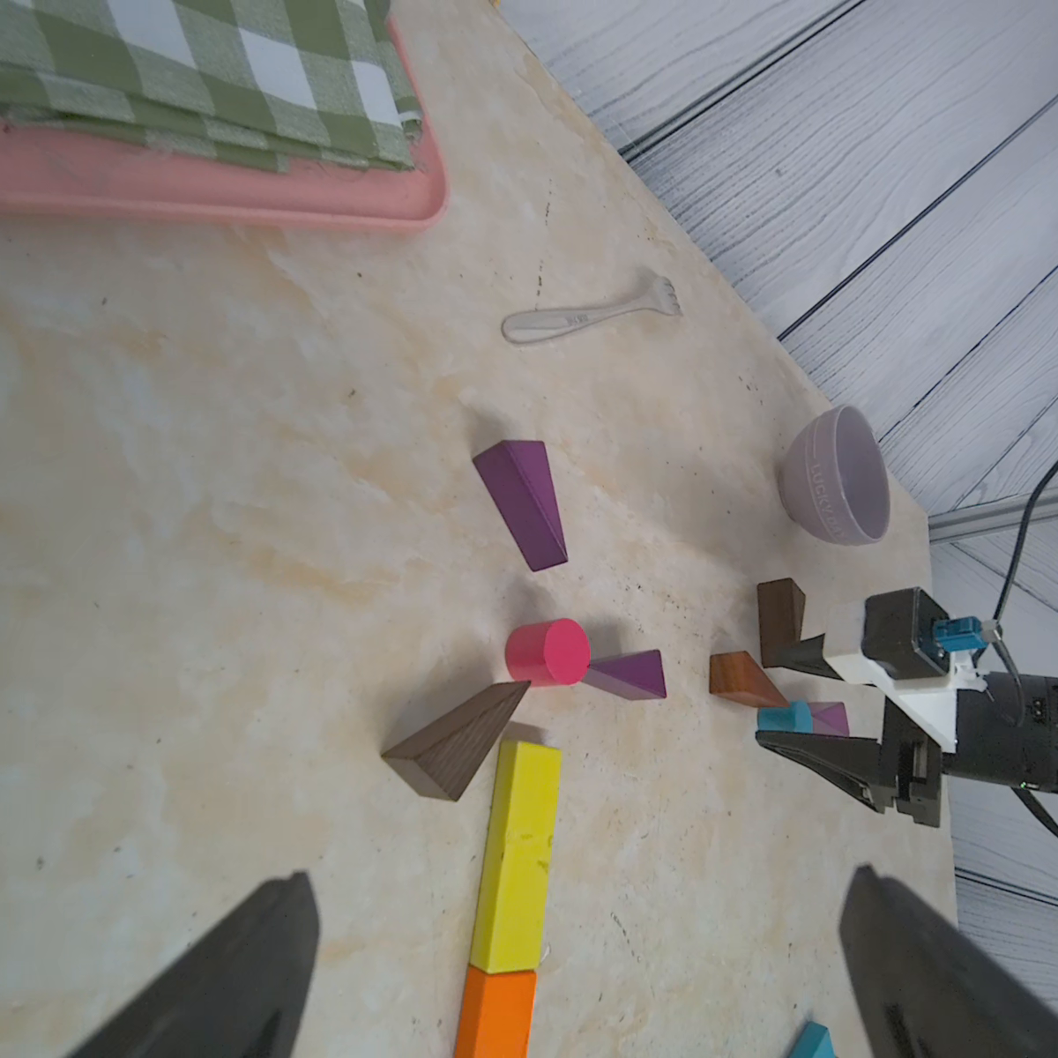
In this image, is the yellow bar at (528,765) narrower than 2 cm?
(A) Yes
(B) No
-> B
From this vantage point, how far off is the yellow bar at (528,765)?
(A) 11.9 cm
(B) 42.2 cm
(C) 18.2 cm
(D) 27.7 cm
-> D
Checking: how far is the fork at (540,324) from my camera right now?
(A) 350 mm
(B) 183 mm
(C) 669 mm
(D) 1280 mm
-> A
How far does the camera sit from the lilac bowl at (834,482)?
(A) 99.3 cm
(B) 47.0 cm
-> B
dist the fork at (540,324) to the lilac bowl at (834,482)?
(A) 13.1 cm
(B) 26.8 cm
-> B
